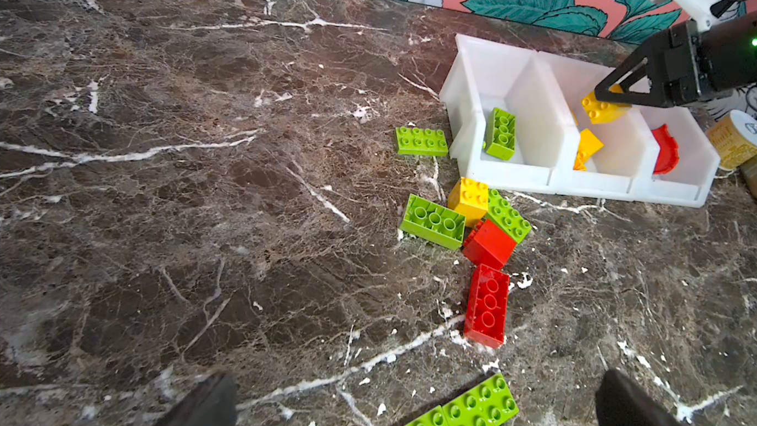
To shift a zoomed-in viewing window from the longer red brick @ [487, 305] over to the yellow brick @ [603, 107], would the window move right or left?
right
Would a line sliding down from the top of the photo reach the longer red brick @ [487, 305] before the short green brick @ [421, 140]?
no
When the overturned green brick @ [434, 222] is pulled away from the yellow brick @ [603, 107], which side of the overturned green brick @ [434, 222] goes first, left or right?
left
